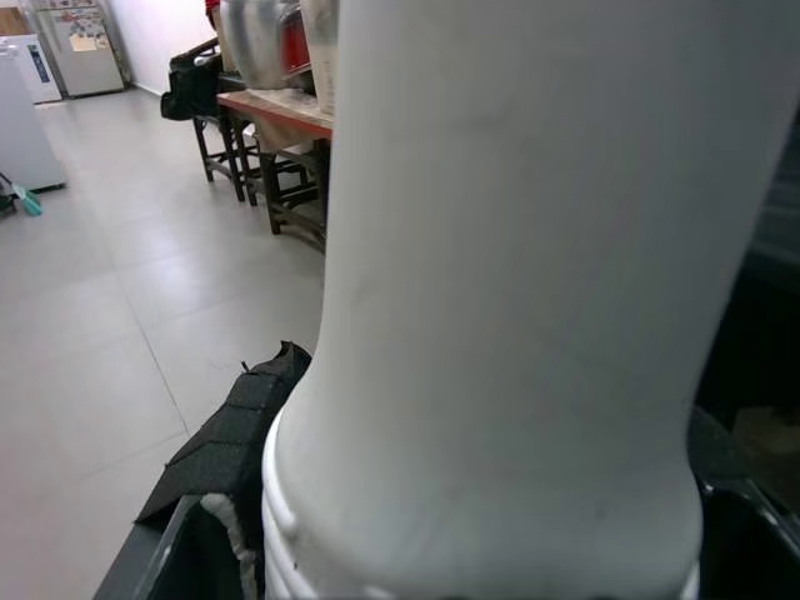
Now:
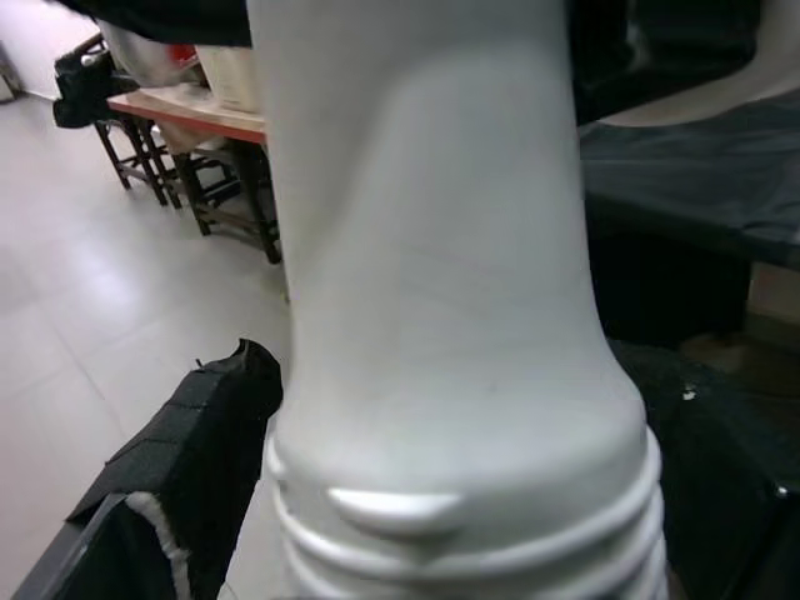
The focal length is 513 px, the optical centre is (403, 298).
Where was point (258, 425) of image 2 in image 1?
on the gripper
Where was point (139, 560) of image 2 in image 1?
on the gripper
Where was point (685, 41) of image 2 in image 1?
moved
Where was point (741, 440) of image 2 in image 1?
on the gripper
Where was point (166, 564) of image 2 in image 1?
on the gripper
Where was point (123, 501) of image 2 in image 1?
on the gripper
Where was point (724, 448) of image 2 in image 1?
on the gripper
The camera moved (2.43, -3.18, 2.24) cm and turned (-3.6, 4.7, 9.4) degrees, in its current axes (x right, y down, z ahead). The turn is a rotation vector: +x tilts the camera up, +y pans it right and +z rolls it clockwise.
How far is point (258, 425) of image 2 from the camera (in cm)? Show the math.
Match in image 1: it moves with the camera, so can't triangulate
Estimated depth ≈ 8.7 cm
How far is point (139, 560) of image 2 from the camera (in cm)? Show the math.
Match in image 1: it moves with the camera, so can't triangulate
Estimated depth ≈ 5.8 cm
